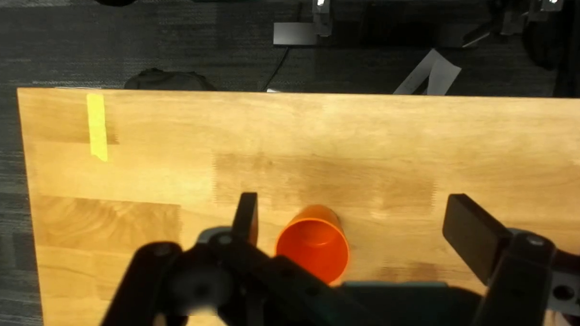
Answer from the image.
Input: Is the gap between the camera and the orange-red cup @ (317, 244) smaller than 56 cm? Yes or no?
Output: yes
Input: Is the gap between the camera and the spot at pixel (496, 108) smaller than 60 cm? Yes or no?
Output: yes
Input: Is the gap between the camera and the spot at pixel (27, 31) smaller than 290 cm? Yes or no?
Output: yes
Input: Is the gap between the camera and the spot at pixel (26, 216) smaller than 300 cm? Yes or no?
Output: yes
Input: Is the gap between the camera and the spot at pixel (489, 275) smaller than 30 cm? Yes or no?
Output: yes
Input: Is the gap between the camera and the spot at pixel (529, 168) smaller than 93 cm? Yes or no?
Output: yes
